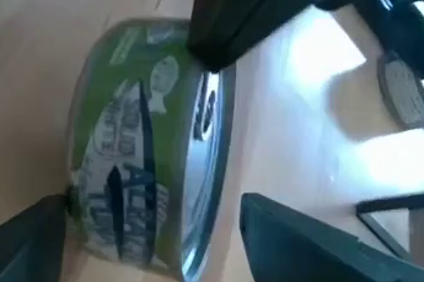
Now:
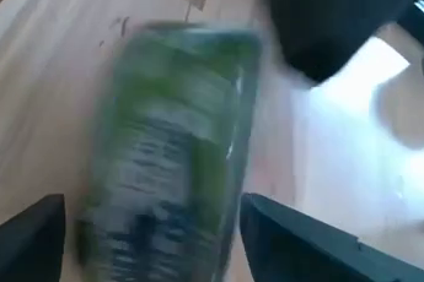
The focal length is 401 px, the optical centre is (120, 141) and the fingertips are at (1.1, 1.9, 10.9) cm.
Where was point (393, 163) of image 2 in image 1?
[333, 150]
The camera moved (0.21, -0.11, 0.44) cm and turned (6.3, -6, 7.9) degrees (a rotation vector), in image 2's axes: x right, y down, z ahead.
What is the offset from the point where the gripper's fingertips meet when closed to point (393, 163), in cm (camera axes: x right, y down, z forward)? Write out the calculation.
Match in image 1: (333, 150)
Lens distortion: small
Without the rotation = (333, 150) rotated by (-6.3, 6, -7.9) degrees = (394, 162)
Parallax in x = 394 - 393 = 1 px, too small to triangulate
Depth ≈ 26.6 cm
Right of the camera ≈ 18.3 cm
Down from the camera ≈ 1.5 cm
Offset = (right, down, depth) - fingertips = (18.3, 1.5, 26.6) - (1.1, 1.9, 10.9) = (17.2, -0.4, 15.7) cm
Between the fingers? no
